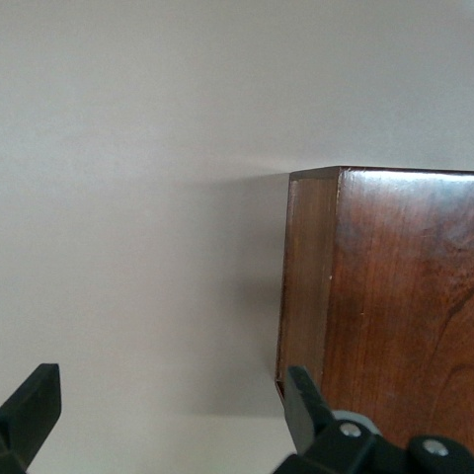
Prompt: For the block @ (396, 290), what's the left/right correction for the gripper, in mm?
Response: right by 218

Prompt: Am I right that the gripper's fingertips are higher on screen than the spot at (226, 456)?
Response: yes

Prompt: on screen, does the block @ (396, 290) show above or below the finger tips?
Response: above

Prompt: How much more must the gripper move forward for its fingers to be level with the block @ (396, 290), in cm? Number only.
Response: 23.3

